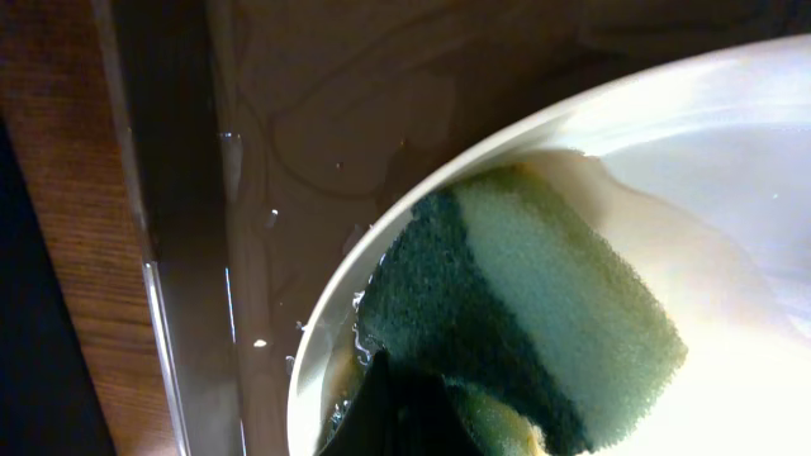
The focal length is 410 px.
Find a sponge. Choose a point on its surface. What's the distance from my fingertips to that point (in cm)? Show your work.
Where the fingertips would meet: at (402, 374), depth ≈ 9.5 cm
Sponge: at (508, 308), depth ≈ 7.6 cm
Ahead = object depth − fingertip depth = 7.6 − 9.5 = -1.9 cm
Right of the fingertips ≈ 2.0 cm
Down from the fingertips ≈ -1.9 cm
Distance = √(ahead² + right² + down²) = √((-1.9)² + 2.0² + (-1.9)²) = 3.3 cm
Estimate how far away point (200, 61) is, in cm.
9.2
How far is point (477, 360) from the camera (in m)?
0.08
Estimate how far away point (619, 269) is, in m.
0.09
